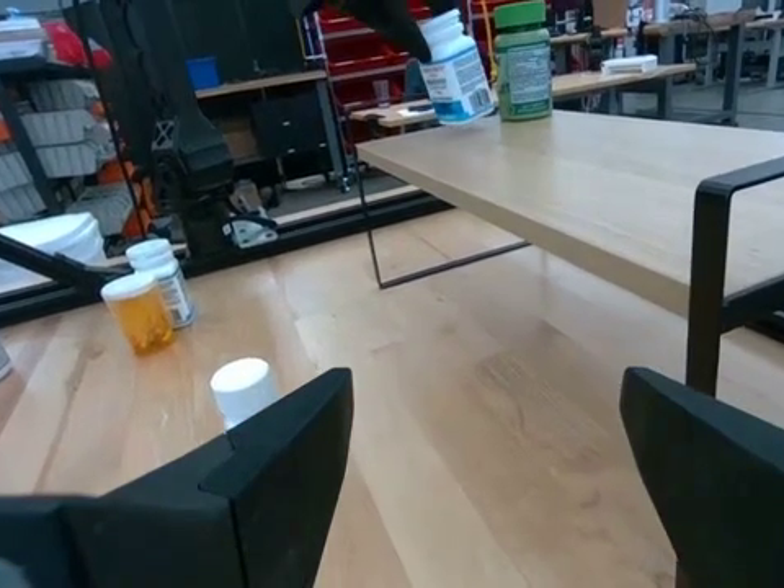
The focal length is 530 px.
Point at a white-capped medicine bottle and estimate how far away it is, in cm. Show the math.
Position in the image: (453, 72)
Edge pixels: (423, 78), (479, 60)
Size in the image = √((479 - 423)² + (78 - 60)²) = 59 px
Actual size ≈ 4.8 cm
Distance = focal length · actual size / size in the image = 530 · 4.8 / 59 = 43.1 cm
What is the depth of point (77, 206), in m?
2.446
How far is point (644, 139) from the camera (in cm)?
33.9
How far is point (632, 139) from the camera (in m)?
0.344
